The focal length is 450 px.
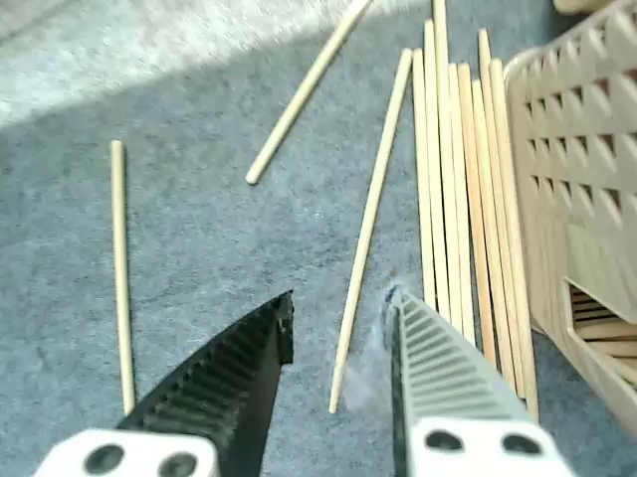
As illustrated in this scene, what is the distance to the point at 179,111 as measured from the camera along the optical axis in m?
0.227

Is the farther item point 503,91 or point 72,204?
point 72,204

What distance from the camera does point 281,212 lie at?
0.741 ft

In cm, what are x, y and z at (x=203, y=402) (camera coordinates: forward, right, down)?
(9.0, -2.3, 3.3)

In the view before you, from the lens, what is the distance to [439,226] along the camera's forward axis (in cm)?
21.3

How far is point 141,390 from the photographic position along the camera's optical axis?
0.833 ft

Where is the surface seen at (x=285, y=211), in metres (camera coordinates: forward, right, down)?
(0.226, -0.017, -0.014)

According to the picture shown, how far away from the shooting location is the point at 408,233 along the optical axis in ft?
0.725

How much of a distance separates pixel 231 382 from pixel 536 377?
0.187m

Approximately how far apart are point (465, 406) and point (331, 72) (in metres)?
0.173

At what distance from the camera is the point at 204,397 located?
0.091 m

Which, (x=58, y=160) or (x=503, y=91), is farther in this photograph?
(x=58, y=160)

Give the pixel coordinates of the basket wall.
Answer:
[582,189]

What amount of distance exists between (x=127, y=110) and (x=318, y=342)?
0.154 metres

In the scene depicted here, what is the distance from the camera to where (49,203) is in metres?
0.242

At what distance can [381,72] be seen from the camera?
0.698 feet

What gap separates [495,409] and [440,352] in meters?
0.021

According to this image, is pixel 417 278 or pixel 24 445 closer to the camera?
pixel 417 278
